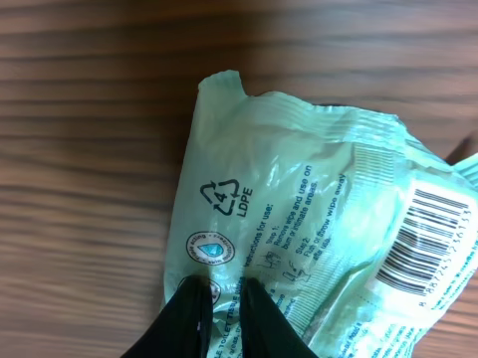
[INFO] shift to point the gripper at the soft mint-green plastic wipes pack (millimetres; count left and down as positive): [-26, -30]
